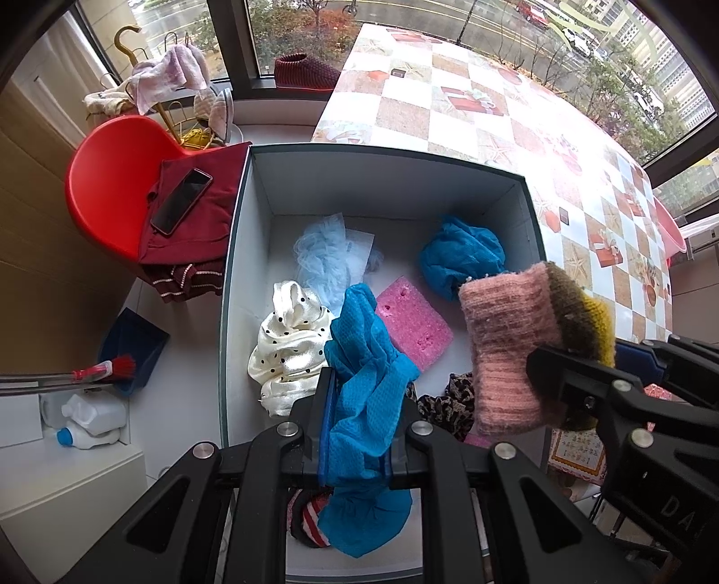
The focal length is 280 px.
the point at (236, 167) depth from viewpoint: 19.9 inches
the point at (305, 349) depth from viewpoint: 5.8 inches
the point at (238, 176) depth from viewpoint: 19.5 inches
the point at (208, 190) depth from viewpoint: 19.6 inches
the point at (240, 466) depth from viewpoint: 2.5 inches
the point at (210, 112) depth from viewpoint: 25.8 inches
